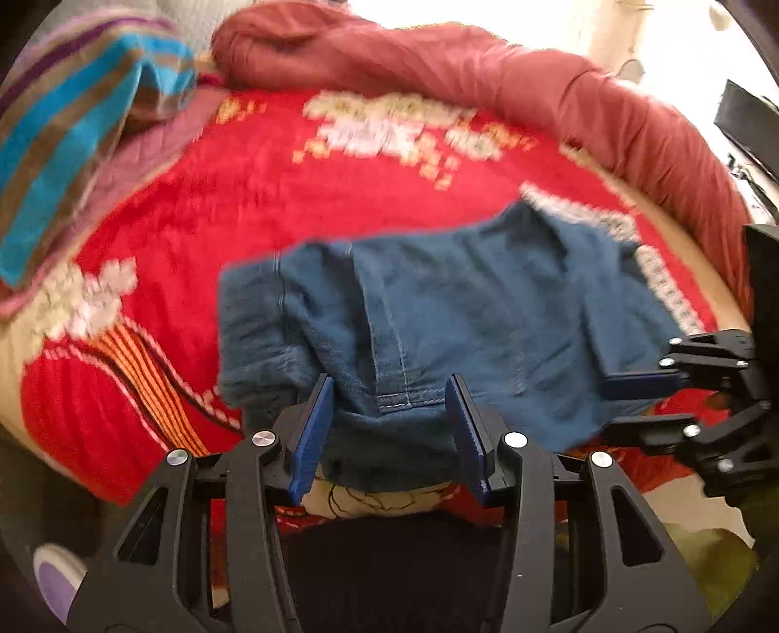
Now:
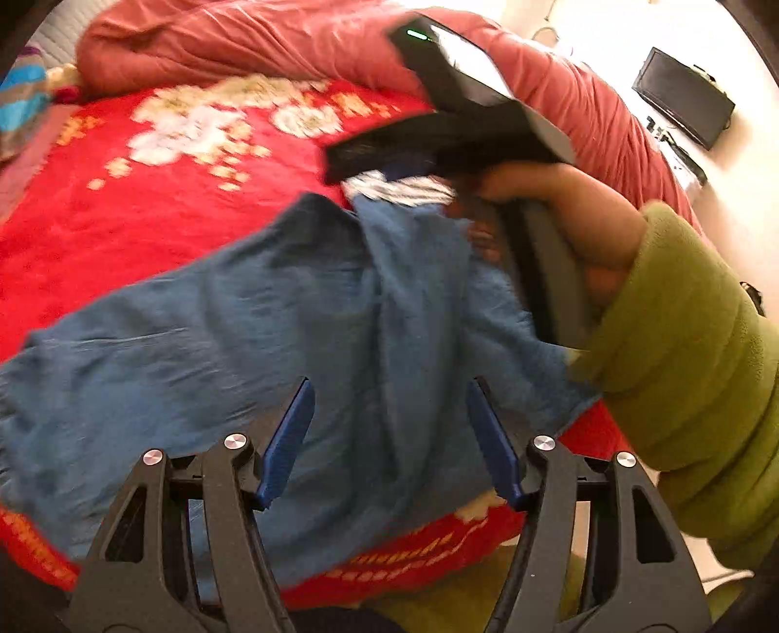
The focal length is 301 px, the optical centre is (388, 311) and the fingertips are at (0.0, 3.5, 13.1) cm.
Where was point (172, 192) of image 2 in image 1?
[384, 178]
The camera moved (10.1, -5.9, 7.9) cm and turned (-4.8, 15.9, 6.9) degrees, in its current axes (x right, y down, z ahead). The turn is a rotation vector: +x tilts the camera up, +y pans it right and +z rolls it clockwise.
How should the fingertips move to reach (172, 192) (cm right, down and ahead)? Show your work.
Same point in image 1: (384, 178)
Lens distortion: too large to triangulate
Depth by eye ~ 21.4 cm
Right of the camera ~ -20.6 cm
Down from the camera ~ -11.3 cm
From the fingertips = (right, down, depth) - fingertips = (-20.6, -11.3, 21.4) - (0.0, 3.5, 13.1) = (-20.6, -14.8, 8.3) cm
Between the fingers? no
